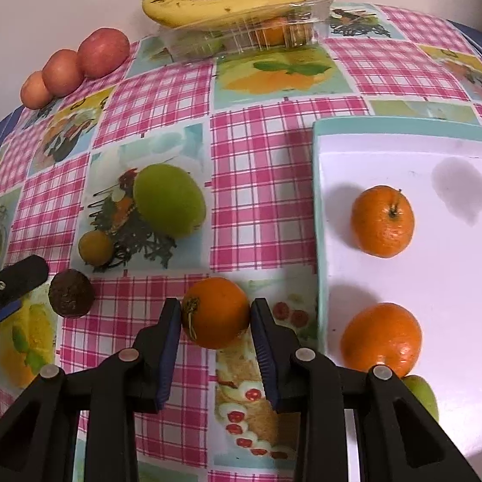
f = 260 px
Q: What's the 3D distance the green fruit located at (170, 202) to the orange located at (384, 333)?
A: Straight line: 12.4 cm.
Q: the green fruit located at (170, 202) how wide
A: My estimate is 3.7 cm.
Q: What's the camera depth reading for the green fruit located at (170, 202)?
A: Its depth is about 14.3 cm.
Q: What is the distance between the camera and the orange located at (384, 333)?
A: The camera is 8.5 cm from the orange located at (384, 333).
